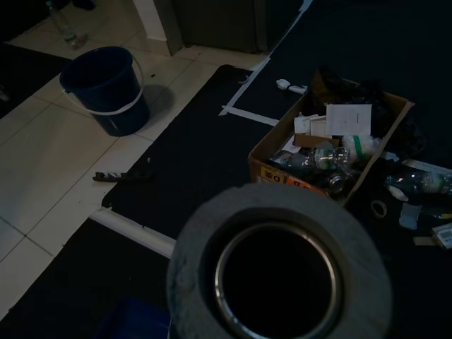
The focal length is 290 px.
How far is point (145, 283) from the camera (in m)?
0.746
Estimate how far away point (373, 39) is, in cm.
121.0
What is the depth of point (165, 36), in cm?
131.6
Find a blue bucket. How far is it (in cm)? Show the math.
Pixel: (104, 74)
Opposite edges: (91, 50), (116, 136)
Span in pixels = √((116 − 91)² + (136 − 50)²) = 90 px
Actual span ≈ 32.2 cm
Distance = focal length × actual span / span in pixels = 290 × 32.2 / 90 = 103.8 cm
